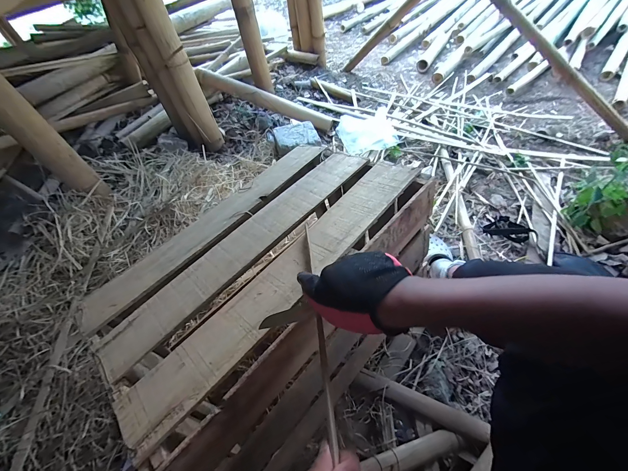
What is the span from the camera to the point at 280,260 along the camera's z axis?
0.462 meters

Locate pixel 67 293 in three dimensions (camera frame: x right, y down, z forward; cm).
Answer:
(-71.3, 16.9, 81.6)

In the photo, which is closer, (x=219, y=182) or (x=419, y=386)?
(x=419, y=386)

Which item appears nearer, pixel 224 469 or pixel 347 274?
pixel 347 274

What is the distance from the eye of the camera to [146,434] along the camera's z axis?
317 mm

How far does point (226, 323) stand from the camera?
0.401 m

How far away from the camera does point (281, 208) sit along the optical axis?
550 mm

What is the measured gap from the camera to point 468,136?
1241 millimetres

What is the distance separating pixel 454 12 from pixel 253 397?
2.818 m

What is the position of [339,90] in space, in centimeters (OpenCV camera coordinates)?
(14.1, -80.6, 156.3)

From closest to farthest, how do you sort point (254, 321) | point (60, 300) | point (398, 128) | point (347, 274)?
point (347, 274) < point (254, 321) < point (60, 300) < point (398, 128)

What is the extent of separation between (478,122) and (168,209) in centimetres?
139.3

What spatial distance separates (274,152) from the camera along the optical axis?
129.8 centimetres

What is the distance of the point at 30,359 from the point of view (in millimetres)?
736

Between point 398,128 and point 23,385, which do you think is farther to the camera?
point 398,128

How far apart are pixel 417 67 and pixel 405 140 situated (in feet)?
2.506

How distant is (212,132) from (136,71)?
1.893 feet

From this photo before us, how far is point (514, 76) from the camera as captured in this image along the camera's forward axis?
158.8 cm

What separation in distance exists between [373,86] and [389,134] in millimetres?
542

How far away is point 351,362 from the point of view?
1.953 ft

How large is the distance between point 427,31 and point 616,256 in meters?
1.922

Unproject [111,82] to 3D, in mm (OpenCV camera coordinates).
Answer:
(-1055, -797, 1468)

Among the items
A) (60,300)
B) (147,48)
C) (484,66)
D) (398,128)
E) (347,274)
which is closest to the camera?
(347,274)
